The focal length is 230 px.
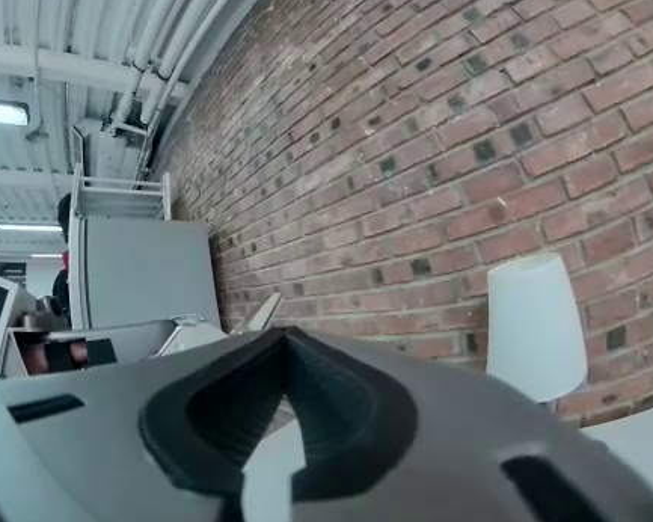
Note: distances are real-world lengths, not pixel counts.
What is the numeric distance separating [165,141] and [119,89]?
0.603 meters

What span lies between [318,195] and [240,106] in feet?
2.028

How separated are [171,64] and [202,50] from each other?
27.6 centimetres

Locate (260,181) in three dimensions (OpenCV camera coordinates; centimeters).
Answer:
(-23.6, -28.4, 75.8)

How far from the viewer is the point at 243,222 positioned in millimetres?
840

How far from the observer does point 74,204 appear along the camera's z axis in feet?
2.430

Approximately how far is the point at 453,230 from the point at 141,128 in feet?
6.965

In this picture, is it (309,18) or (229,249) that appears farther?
(229,249)

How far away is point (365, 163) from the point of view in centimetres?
52.2

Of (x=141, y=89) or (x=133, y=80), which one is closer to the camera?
(x=133, y=80)

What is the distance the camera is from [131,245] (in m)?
0.640

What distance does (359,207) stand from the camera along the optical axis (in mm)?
550

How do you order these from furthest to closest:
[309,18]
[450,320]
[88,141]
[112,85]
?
[88,141]
[112,85]
[309,18]
[450,320]

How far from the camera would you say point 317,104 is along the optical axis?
0.571 metres

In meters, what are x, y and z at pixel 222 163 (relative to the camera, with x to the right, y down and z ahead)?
(-0.477, -0.444, 0.910)

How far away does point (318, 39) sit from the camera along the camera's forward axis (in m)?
0.523

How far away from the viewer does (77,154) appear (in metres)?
1.209

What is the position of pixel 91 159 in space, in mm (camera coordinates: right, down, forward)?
(-2324, -924, 1371)

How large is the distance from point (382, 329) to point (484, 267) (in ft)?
0.866

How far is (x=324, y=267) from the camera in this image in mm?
634

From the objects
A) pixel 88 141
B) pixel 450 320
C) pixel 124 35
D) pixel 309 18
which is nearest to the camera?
pixel 450 320

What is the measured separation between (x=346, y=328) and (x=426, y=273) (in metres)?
0.253

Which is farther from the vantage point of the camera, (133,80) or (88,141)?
(88,141)
